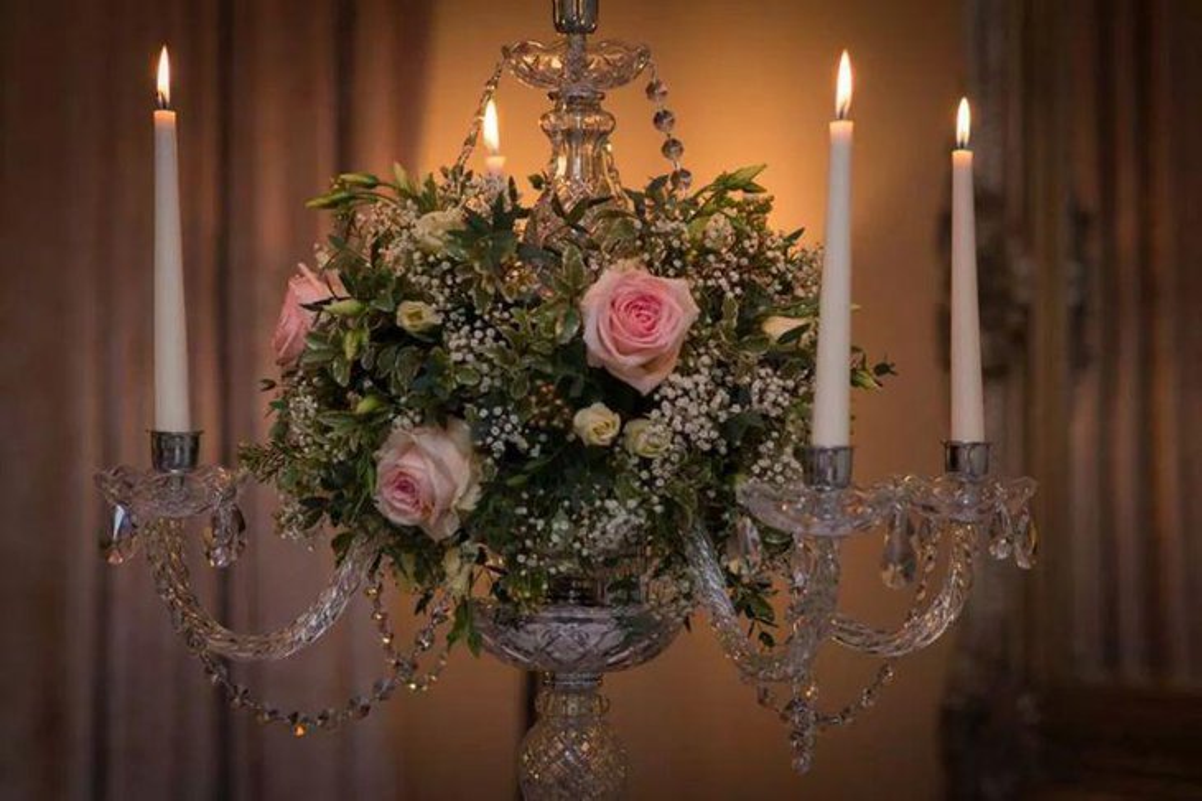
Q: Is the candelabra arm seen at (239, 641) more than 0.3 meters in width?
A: no
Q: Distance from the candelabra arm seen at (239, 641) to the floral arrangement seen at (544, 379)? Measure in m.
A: Roughly 0.28 meters.
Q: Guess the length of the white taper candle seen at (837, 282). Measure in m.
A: It comes to about 0.23 meters.
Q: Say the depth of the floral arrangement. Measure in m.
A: About 1.82 meters from the camera.
